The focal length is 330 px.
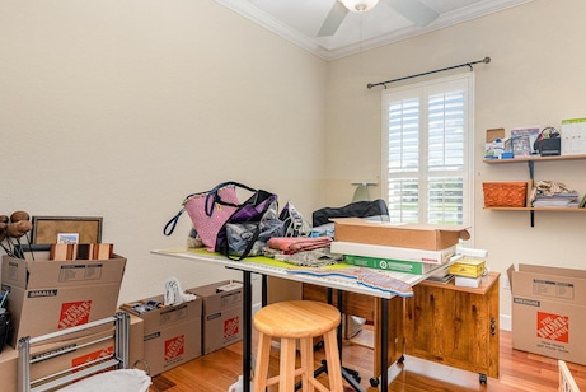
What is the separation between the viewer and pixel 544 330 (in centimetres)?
218

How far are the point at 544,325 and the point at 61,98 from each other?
3558 mm

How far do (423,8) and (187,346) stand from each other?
9.18 ft

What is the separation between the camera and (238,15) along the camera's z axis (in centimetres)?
323

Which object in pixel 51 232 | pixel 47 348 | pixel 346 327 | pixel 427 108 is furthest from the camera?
pixel 427 108

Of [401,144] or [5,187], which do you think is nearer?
[5,187]

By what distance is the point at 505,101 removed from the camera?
109 inches

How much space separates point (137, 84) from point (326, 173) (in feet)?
7.40

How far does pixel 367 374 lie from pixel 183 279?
5.33 feet

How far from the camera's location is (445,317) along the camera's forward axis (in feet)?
6.32

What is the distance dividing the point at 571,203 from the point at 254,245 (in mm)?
2415

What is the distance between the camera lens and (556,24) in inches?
100

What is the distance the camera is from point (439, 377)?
6.61 ft

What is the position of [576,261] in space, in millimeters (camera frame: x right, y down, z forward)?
(2264, 522, 2398)

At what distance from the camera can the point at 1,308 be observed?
5.94ft

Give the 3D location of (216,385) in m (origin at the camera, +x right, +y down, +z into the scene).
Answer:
(-0.46, 1.19, 2.12)

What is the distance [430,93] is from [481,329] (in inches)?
91.0

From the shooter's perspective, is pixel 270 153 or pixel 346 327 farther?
pixel 270 153

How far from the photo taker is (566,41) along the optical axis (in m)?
2.49

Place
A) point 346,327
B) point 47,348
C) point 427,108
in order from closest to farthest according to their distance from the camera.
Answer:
1. point 47,348
2. point 346,327
3. point 427,108

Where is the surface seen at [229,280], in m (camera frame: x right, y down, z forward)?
(-0.55, 0.77, 3.06)

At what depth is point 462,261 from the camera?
1.72 meters
